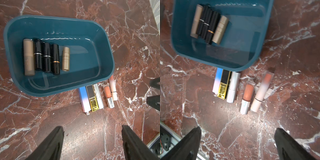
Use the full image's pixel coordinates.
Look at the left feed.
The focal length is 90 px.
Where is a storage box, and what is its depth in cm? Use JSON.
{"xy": [82, 65], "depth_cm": 29.6}
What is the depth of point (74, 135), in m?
0.25
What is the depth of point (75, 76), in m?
0.28
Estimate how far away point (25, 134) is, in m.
0.21
